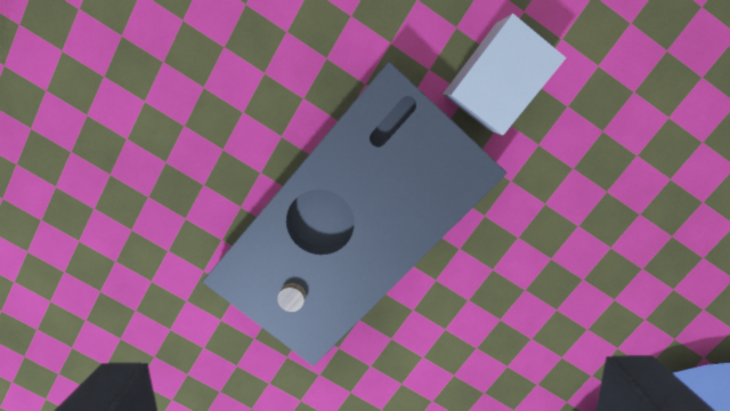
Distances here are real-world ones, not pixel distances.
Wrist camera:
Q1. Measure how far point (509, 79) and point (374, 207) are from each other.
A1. 94 mm

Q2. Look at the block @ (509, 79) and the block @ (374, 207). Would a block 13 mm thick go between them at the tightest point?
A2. nope

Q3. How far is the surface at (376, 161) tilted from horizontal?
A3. 0°

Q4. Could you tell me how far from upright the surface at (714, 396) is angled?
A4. 78°

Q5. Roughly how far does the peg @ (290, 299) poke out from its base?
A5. 6 mm

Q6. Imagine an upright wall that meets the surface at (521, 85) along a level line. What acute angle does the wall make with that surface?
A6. 90°

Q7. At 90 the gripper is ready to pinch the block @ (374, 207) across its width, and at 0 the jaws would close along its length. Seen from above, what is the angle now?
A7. 48°

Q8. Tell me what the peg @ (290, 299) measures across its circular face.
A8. 15 mm

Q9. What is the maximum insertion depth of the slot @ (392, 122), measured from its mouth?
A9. 9 mm

